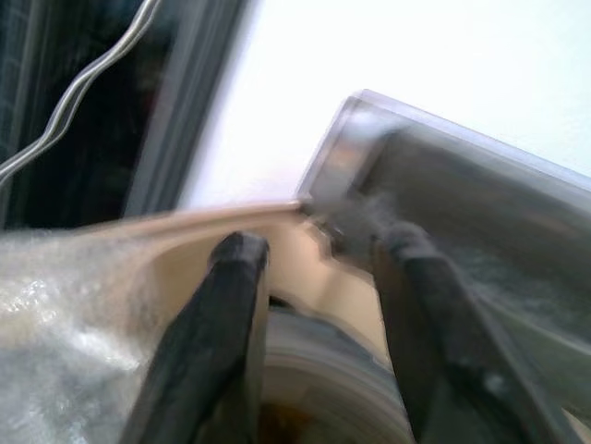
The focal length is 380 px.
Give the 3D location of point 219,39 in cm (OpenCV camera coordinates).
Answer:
(-13.4, -31.8, 66.9)

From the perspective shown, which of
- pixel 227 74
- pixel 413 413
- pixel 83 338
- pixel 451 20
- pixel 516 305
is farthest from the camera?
pixel 227 74

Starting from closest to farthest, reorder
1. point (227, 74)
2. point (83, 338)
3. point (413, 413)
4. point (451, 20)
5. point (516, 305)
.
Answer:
point (413, 413) → point (83, 338) → point (516, 305) → point (451, 20) → point (227, 74)

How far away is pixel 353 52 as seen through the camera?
573mm

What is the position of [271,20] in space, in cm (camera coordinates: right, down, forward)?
(-4.2, -34.7, 66.1)

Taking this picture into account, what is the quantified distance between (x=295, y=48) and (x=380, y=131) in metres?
0.309

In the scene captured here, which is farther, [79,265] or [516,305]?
[516,305]

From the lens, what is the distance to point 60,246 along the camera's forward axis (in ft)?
0.796

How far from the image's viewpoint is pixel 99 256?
24.4cm

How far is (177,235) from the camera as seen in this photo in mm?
319

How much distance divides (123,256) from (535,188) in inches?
13.89

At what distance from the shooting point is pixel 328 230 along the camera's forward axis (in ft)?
1.432

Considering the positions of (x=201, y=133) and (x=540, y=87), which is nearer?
(x=540, y=87)

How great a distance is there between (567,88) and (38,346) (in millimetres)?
539

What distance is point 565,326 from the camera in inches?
12.88

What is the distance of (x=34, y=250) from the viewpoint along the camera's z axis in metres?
0.233

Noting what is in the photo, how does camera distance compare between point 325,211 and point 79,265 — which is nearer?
point 79,265

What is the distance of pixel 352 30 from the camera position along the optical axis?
573 mm

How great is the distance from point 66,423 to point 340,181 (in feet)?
1.120

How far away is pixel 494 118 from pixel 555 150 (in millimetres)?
78

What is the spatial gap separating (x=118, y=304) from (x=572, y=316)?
1.188ft

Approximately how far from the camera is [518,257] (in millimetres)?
349

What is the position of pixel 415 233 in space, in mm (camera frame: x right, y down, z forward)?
(30, 4, 93)
